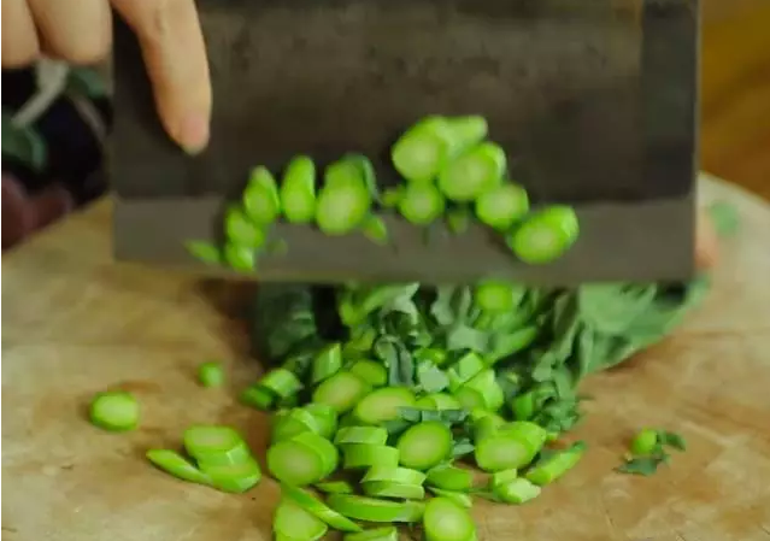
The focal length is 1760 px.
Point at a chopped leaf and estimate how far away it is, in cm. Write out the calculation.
Position in the image: (644, 465)
Edges: (617, 470), (668, 459)
Apparent size = sqrt((668 - 617)^2 + (470 - 459)^2) = 52 px
Real size: about 1.8 cm
Distance from the camera = focal length * real size / apparent size = 1760 * 1.8 / 52 = 60.9 cm
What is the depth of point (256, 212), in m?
0.626
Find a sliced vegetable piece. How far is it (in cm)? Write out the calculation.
Position in the image: (375, 509)
Edges: (327, 503), (422, 513)
Apparent size = sqrt((422 - 327)^2 + (513 - 503)^2) = 96 px
Real size: about 3.2 cm
Distance from the camera = focal length * real size / apparent size = 1760 * 3.2 / 96 = 58.7 cm
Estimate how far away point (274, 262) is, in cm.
64.1
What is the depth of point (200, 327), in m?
0.698
